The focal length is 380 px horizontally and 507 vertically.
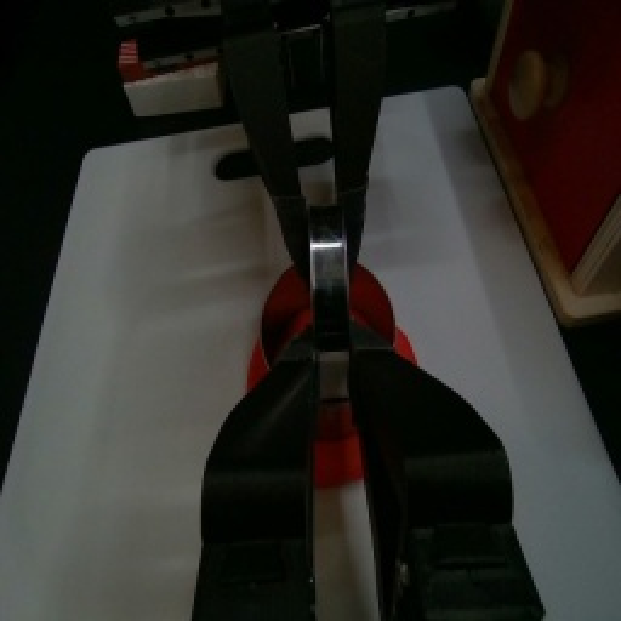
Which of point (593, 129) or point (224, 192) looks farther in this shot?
point (224, 192)

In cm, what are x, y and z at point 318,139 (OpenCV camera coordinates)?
(0.7, -9.7, 28.7)

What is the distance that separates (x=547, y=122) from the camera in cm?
21.7

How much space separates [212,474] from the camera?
72 millimetres

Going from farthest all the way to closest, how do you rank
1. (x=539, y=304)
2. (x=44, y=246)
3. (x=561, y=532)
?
(x=44, y=246), (x=539, y=304), (x=561, y=532)

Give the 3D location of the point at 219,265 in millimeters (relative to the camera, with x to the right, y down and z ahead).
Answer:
(-58, -21, 243)

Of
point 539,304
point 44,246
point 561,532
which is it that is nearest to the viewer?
point 561,532

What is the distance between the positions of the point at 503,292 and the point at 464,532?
0.17m

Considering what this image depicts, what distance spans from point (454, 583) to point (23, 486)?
0.719 feet

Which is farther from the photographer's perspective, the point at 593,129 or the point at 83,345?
the point at 83,345

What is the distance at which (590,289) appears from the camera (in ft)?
0.67

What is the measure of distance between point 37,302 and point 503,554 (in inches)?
10.98

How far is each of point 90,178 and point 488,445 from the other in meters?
0.30

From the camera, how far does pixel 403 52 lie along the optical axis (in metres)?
0.32

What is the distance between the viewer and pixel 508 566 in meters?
0.07

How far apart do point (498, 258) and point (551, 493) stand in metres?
0.10

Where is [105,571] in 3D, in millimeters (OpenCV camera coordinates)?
(-96, 92, 176)

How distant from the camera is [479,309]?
0.22 metres

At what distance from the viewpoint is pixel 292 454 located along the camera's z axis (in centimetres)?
7.6

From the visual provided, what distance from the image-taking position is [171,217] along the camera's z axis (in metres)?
0.26

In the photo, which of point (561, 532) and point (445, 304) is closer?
point (561, 532)

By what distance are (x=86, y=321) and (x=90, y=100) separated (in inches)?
7.14

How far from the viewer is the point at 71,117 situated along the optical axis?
322mm
